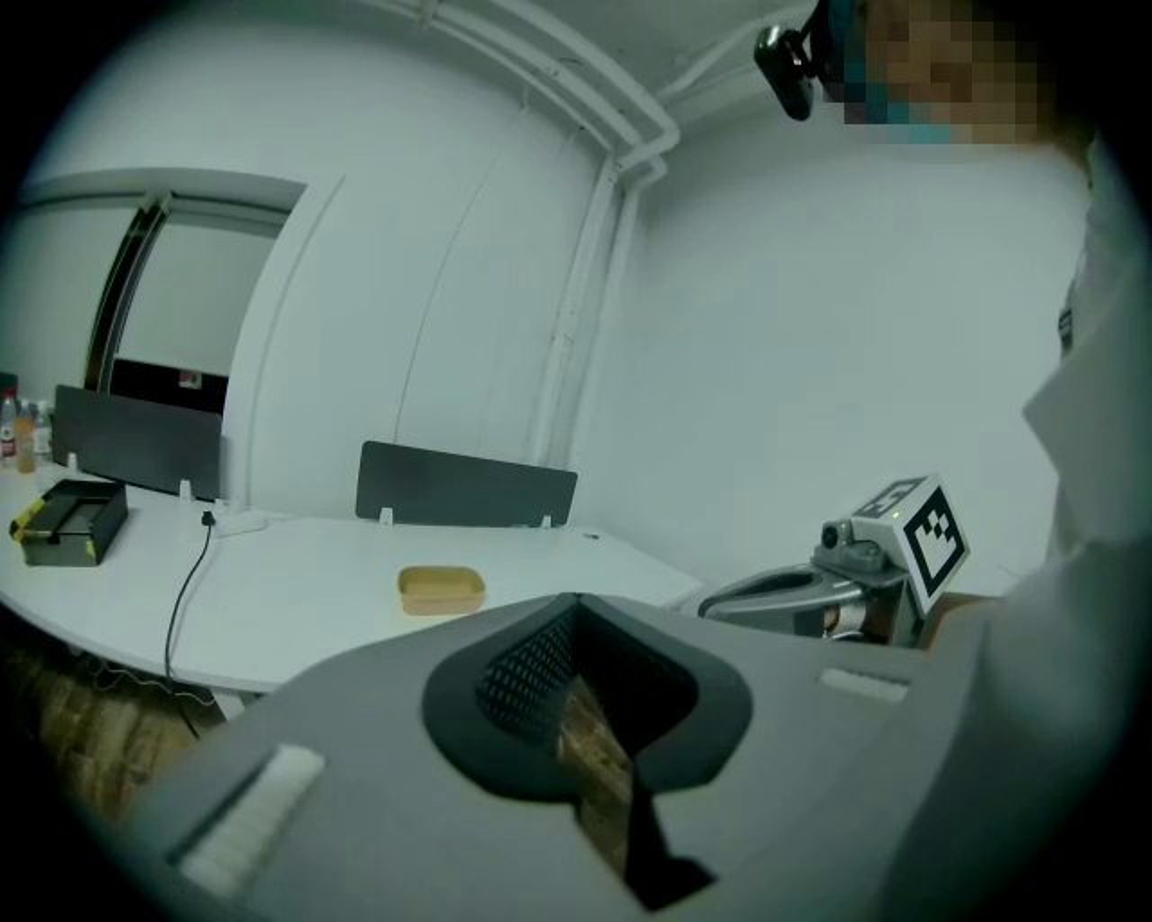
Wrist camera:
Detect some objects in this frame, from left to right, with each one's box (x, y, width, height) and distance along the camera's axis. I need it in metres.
1. black desk divider: [356, 441, 222, 87]; 0.760 m
2. yellow rectangular bowl: [398, 565, 88, 51]; 0.492 m

